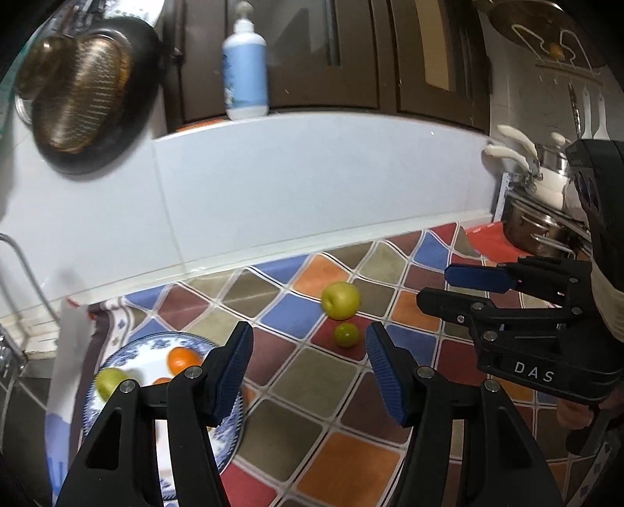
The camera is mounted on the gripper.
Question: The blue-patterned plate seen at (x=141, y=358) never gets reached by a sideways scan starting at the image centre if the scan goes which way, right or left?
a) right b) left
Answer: a) right

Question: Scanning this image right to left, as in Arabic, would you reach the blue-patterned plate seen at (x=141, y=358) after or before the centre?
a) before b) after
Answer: b) after

